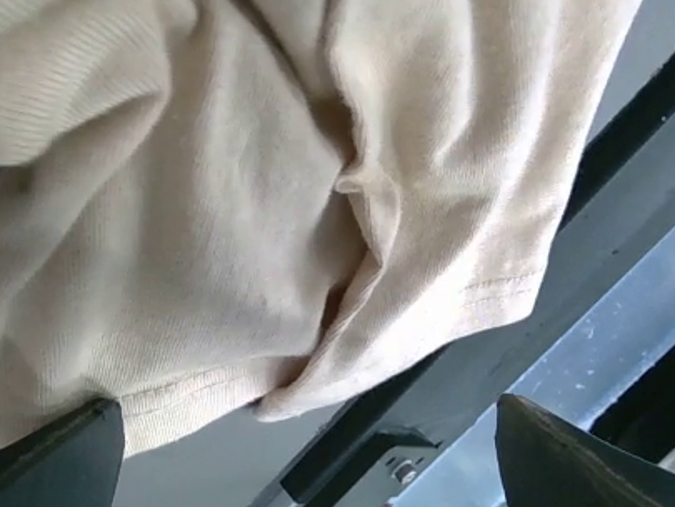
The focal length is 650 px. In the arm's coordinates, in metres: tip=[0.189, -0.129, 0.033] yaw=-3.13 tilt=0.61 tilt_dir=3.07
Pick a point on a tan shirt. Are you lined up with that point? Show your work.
Tan shirt: pixel (285, 149)
Going straight down, the gripper lands at: (259, 356)
Offset right in the image ≈ 0.006 m
Offset up in the image ≈ 0.062 m
Image right, in the arm's axes = (cos(yaw), sin(yaw)) = (cos(-3.13), sin(-3.13)) = (-1.000, -0.012)
Image up, in the arm's axes = (-sin(yaw), cos(yaw)) = (0.012, -1.000)
Move = offset right × image right + offset up × image up = 0.006 × (-1.000, -0.012) + 0.062 × (0.012, -1.000) = (-0.005, -0.062) m
New position = tip + move = (0.189, -0.129) + (-0.005, -0.062) = (0.184, -0.191) m
Distance to move = √((-0.005)² + (-0.062)²) = 0.062 m
Lined up (within 0.02 m)? 0.062 ≥ 0.02, so no
